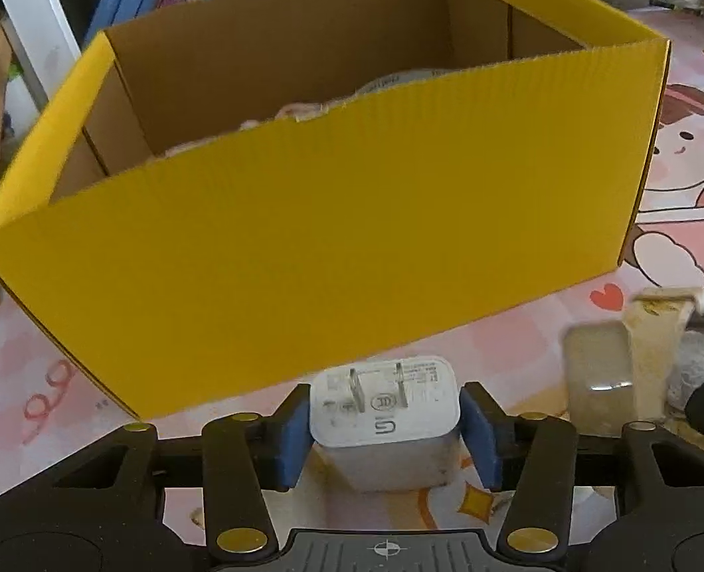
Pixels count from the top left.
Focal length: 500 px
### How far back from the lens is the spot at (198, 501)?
about 180 mm

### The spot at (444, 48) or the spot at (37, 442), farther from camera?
the spot at (444, 48)

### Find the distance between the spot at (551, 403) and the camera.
about 181 mm

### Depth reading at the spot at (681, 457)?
about 73 mm

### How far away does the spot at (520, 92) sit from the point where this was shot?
about 131 mm

